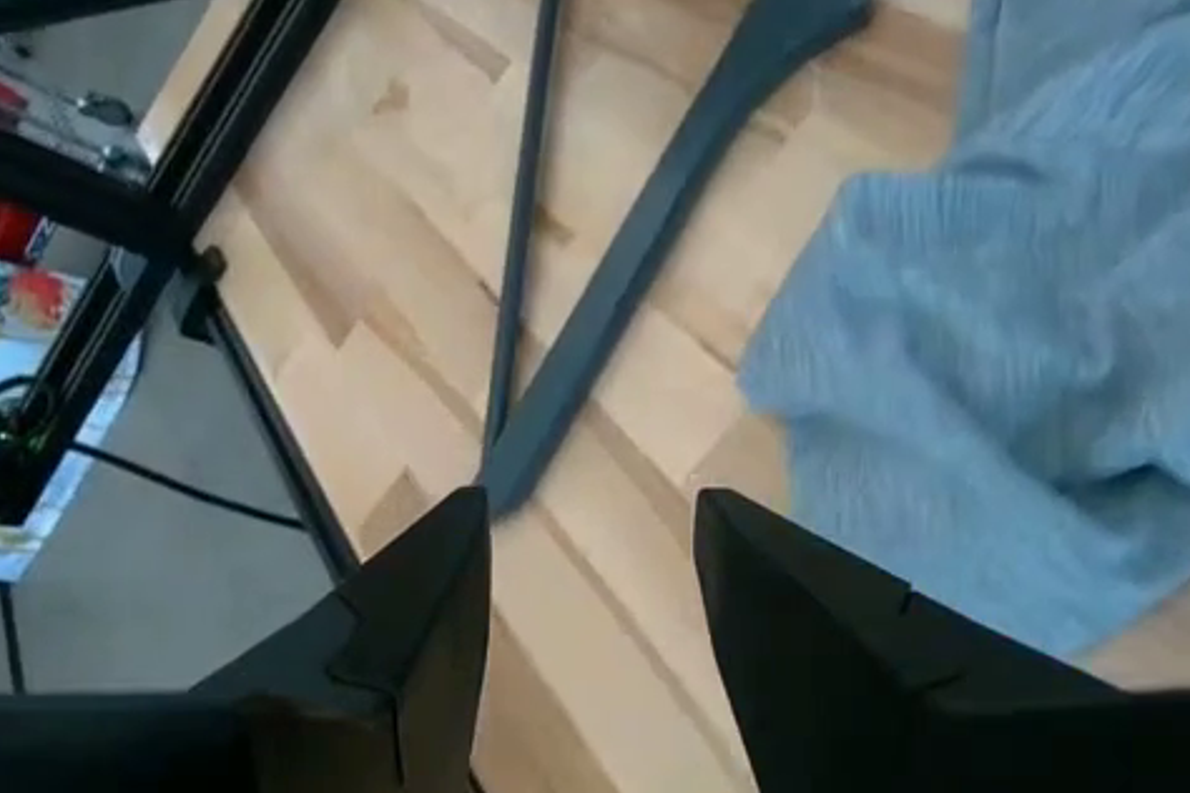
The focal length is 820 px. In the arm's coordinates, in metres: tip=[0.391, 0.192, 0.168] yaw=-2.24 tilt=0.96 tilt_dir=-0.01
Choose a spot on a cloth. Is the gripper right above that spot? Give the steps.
Cloth: at (1040, 357)
Where the gripper would land: (953, 601)
Error right in the picture ≈ 0.037 m
Error up in the picture ≈ 0.058 m
Picture right, in the arm's axes = (cos(yaw), sin(yaw)) = (cos(-2.24), sin(-2.24)) = (-0.620, -0.784)
Picture up, in the arm's axes = (-sin(yaw), cos(yaw)) = (0.784, -0.620)
Move = error right × picture right + error up × picture up = 0.037 × (-0.620, -0.784) + 0.058 × (0.784, -0.620) = (0.023, -0.065) m
Target = tip + move = (0.391, 0.192) + (0.023, -0.065) = (0.414, 0.127) m
Distance to move = √(0.023² + (-0.065)²) = 0.069 m
Lined up (within 0.02 m)? 0.069 ≥ 0.02, so no
